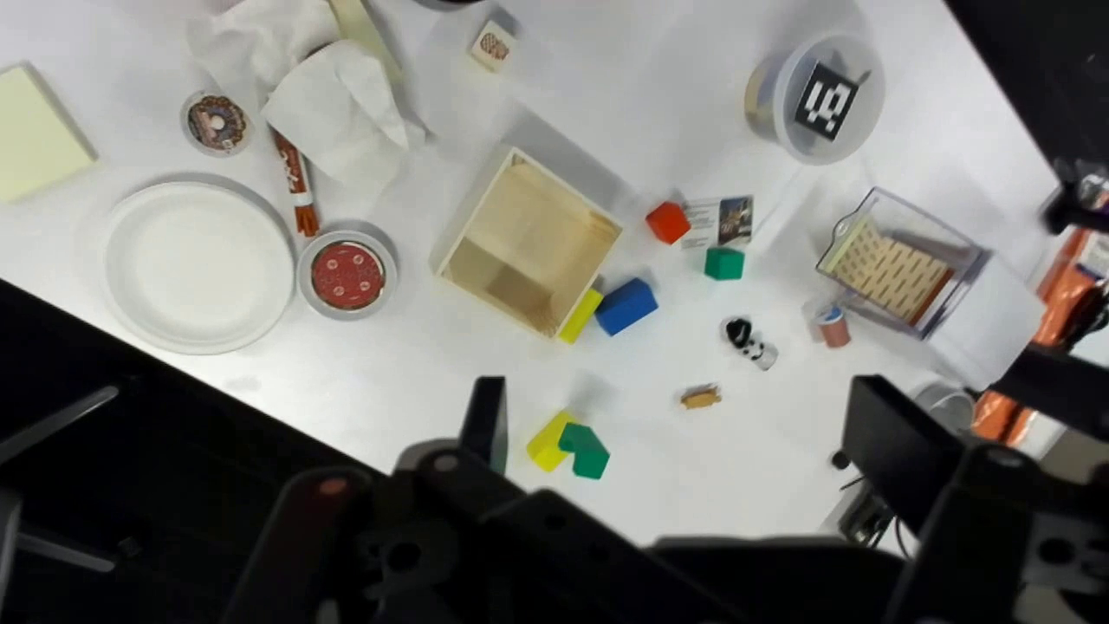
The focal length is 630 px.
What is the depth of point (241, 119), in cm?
48.4
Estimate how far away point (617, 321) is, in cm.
65.5
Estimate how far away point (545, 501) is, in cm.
9.6
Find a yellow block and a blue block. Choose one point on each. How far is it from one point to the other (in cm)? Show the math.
Yellow block: at (545, 447), depth ≈ 68.0 cm
Blue block: at (626, 307), depth ≈ 65.1 cm
Gap in the image plane ≈ 17.2 cm
Depth gap = 68.0 - 65.1 = 2.9 cm
Total distance = sqrt(gap in the image plane^2 + depth gap^2) = sqrt(17.2^2 + 2.9^2) = 17.4 cm
